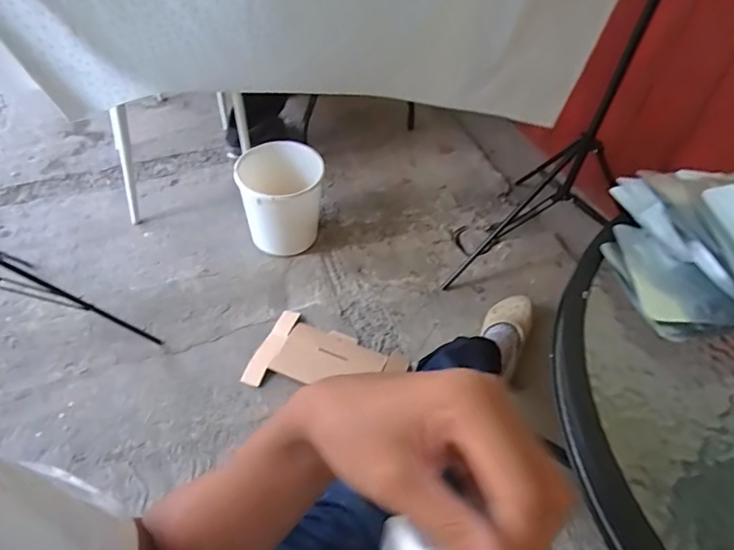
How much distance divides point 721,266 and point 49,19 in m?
0.998

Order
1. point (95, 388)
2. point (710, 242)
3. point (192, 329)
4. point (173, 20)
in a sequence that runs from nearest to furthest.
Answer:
point (710, 242), point (173, 20), point (95, 388), point (192, 329)

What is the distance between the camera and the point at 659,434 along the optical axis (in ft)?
1.306

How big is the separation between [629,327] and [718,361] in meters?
0.073

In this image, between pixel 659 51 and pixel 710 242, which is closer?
pixel 710 242

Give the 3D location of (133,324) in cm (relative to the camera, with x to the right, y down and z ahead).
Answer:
(-60.1, 12.7, 119.4)

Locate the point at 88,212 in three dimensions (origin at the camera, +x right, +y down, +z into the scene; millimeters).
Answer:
(-864, -194, 1443)

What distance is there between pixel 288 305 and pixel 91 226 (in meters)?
0.673

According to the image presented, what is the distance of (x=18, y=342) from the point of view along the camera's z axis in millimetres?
1138

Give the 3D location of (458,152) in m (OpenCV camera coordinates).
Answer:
(0.320, -0.440, 1.797)

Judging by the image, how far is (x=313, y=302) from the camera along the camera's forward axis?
1.314m

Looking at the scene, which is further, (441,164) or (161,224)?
(441,164)

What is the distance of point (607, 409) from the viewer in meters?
0.407

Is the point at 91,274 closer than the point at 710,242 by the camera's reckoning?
No

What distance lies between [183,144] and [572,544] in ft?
5.246

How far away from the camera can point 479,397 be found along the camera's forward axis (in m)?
0.212

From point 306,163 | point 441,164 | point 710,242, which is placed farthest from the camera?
point 441,164

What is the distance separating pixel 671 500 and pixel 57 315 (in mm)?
1326

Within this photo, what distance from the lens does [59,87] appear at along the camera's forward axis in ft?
3.124

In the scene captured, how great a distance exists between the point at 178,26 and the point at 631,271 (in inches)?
32.69

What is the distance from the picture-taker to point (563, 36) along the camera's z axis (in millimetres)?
1079

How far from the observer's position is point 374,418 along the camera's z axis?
22.9 centimetres

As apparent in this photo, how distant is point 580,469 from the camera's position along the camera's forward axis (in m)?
0.398
